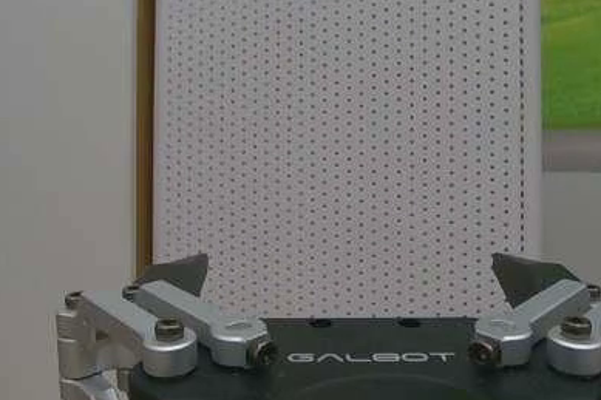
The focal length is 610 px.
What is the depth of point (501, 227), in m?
0.750
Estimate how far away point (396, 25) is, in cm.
78.7
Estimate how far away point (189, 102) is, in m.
0.859
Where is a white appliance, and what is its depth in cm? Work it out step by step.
Position in the image: (346, 144)
Endpoints: (157, 112), (540, 109)
Apparent size = √((540 − 157)² + (112 − 109)²) = 383 px
Real size ≈ 51.8 cm
Distance = focal length × real size ÷ apparent size = 610 × 51.8 ÷ 383 = 82.5 cm
